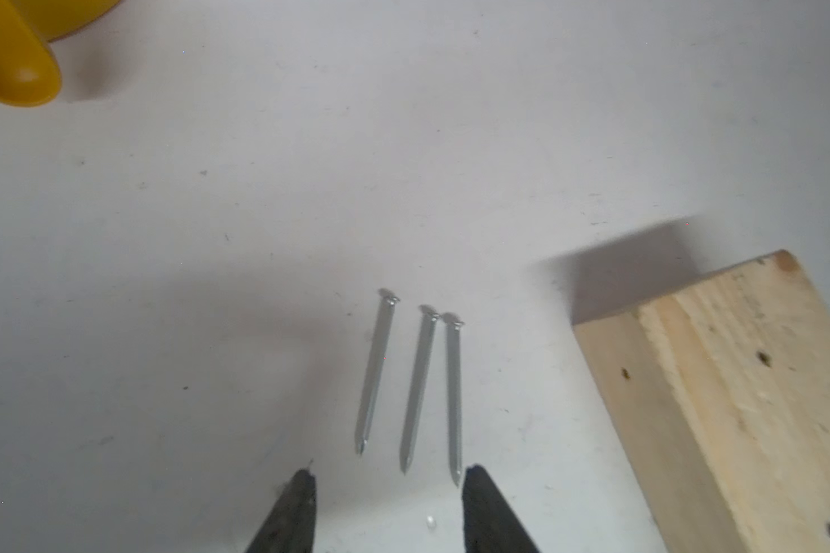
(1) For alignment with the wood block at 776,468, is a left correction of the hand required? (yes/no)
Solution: No.
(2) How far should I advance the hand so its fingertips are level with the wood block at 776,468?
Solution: 2.2 centimeters.
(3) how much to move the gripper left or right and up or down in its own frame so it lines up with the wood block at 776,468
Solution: Right 12.8 centimeters, then down 2.4 centimeters.
